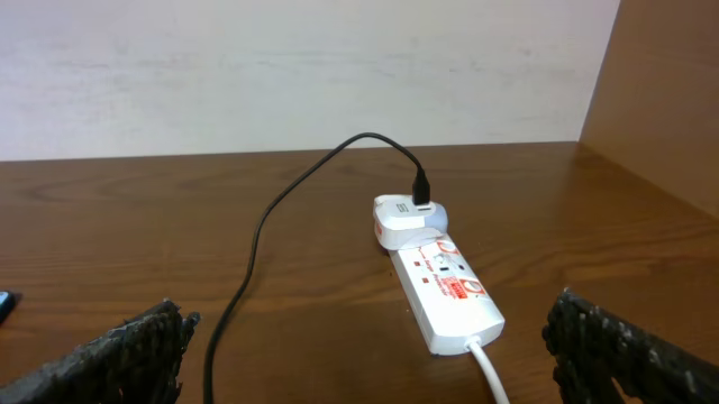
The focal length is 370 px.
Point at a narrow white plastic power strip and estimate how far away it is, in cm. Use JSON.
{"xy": [461, 319], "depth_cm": 28.5}
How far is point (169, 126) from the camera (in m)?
0.56
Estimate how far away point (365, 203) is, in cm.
48.1
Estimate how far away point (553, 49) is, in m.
0.61
